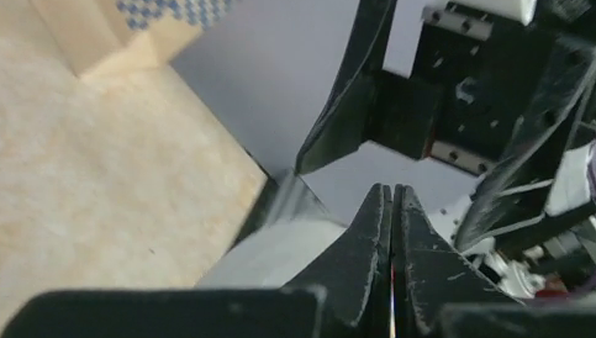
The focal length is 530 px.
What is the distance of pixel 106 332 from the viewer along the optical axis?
0.116 ft

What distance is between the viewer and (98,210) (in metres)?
0.64

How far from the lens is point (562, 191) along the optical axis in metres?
0.55

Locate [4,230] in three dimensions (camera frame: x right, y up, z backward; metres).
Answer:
(-0.267, -0.055, -0.551)

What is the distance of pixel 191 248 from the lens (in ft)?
2.37

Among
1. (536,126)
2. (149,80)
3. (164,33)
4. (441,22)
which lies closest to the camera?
(536,126)

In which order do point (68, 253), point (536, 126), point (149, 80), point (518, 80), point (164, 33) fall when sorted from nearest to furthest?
point (536, 126) < point (518, 80) < point (68, 253) < point (164, 33) < point (149, 80)

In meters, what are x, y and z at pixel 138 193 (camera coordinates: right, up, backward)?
(-0.189, -0.028, -0.696)

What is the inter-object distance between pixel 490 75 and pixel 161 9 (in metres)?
0.46

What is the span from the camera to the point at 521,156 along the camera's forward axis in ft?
0.80

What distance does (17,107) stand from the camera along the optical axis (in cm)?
62.1

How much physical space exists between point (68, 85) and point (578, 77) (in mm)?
608

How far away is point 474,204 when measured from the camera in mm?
241

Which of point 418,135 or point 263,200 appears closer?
point 418,135

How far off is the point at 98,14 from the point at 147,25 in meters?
0.07

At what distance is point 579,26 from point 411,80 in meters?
0.12

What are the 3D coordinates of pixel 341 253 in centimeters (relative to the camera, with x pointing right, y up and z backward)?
(0.8, -1.5, -9.6)

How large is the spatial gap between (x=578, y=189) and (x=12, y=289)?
55.8 cm

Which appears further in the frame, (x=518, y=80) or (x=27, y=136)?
(x=27, y=136)

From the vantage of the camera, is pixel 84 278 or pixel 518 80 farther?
pixel 84 278

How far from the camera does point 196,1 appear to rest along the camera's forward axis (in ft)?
2.18

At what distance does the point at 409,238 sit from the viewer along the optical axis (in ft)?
0.34

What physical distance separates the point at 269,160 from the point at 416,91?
27.28 inches
